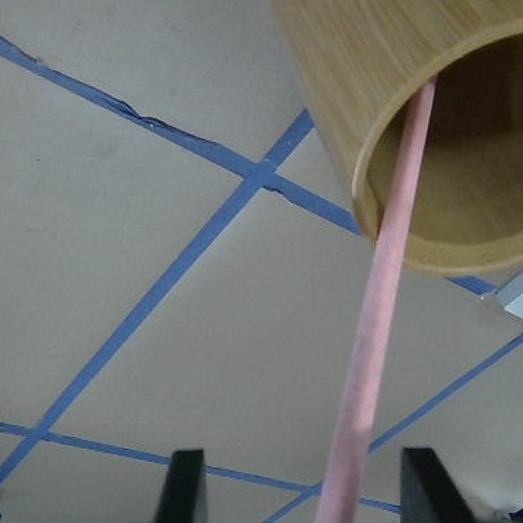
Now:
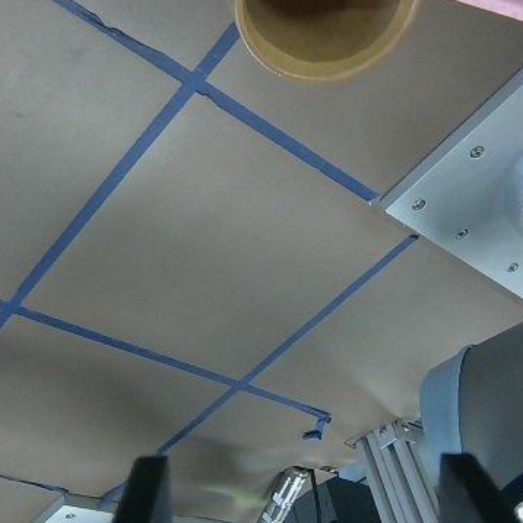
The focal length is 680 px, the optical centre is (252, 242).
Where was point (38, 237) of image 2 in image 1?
[65, 361]
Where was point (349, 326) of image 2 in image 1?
[447, 425]
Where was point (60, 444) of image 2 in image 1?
out of view
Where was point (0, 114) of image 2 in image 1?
[6, 230]
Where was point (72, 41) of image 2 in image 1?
[95, 138]
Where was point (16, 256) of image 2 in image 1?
[39, 383]
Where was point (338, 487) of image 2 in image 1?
out of view
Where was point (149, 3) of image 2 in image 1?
[199, 83]
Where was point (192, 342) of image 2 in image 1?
[256, 454]
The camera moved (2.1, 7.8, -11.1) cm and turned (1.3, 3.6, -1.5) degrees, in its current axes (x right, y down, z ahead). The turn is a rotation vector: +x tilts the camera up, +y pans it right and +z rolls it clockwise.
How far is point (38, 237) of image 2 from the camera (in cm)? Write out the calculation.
In image 1: (65, 361)
Lens distortion: small
Corrected for the turn = (65, 361) rotated by (-1.3, -3.6, 1.5) degrees = (14, 374)
Shift in y = 374 - 237 = 137 px
Pixels from centre = 374 - 242 = 132 px
Depth = (focal length · move down - pixels from centre · move ahead) / shift = (680 · 7.8 - 132 · (-11.1)) / 137 = (5304 - (-1465.2)) / 137 = 6769.2 / 137 = 49.4 cm
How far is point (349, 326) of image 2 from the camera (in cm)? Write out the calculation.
In image 1: (447, 425)
Lens distortion: small
Corrected for the turn = (447, 425) rotated by (-1.3, -3.6, 1.5) degrees = (398, 443)
Shift in y = 443 - 326 = 117 px
Pixels from centre = 443 - 242 = 201 px
Depth = (focal length · move down - pixels from centre · move ahead) / shift = (680 · 7.8 - 201 · (-11.1)) / 117 = (5304 - (-2231.1)) / 117 = 7535.1 / 117 = 64.4 cm
